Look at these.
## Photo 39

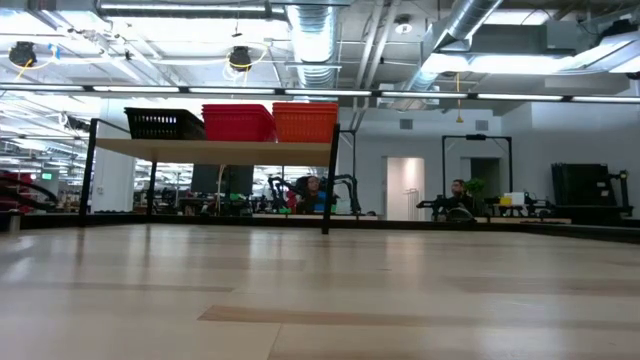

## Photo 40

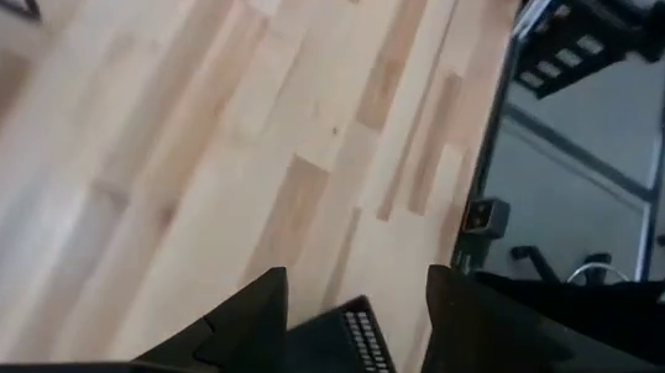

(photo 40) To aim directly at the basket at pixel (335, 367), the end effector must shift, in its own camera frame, down.
